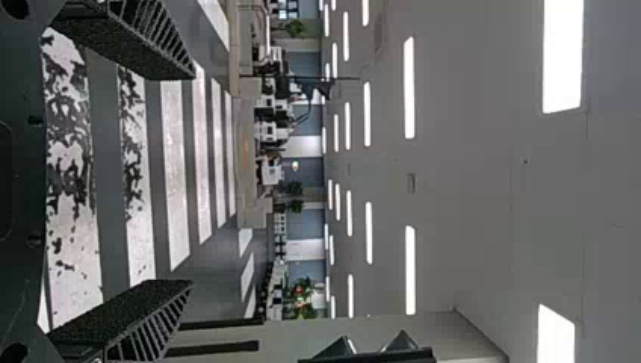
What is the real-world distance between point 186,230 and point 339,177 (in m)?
8.083

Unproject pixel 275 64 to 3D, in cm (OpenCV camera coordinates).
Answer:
(-124.7, -322.4, 911.1)

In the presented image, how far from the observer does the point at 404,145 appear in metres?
4.597

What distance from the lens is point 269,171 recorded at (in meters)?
9.806

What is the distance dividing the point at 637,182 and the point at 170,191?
3.317m

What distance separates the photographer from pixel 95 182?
1.968m

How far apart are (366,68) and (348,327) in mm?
5343

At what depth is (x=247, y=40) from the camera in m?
7.265

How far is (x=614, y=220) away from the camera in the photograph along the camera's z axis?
157.0 cm

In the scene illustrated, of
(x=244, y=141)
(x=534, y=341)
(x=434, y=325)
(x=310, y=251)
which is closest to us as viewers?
(x=534, y=341)

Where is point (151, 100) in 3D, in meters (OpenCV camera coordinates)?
(-1.441, -0.679, 2.784)

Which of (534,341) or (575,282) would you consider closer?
(575,282)

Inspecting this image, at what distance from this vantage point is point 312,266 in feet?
54.064

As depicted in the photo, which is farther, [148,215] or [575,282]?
[148,215]

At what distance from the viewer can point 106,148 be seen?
6.848 feet

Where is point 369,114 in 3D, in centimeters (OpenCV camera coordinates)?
(99.0, -133.4, 664.8)

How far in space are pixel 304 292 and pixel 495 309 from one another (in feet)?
35.836

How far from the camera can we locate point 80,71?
6.071ft

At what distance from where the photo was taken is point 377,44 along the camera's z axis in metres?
5.784

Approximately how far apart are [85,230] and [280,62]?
825.8cm

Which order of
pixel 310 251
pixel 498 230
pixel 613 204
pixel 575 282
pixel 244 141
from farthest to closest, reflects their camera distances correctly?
pixel 310 251 → pixel 244 141 → pixel 498 230 → pixel 575 282 → pixel 613 204

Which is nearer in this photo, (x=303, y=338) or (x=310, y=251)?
(x=303, y=338)

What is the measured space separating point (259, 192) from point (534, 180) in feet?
27.831
